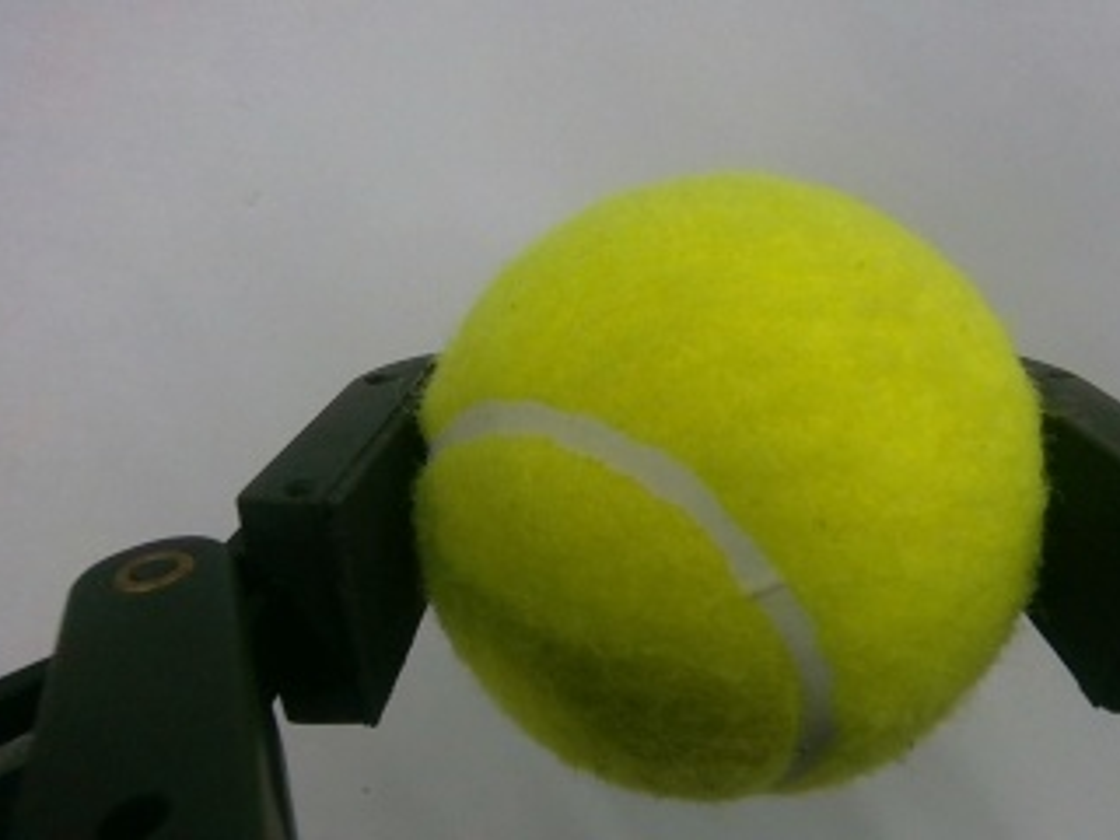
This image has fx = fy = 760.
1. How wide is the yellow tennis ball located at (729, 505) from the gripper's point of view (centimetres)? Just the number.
6.5
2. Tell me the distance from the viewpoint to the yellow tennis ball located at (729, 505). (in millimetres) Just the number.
66
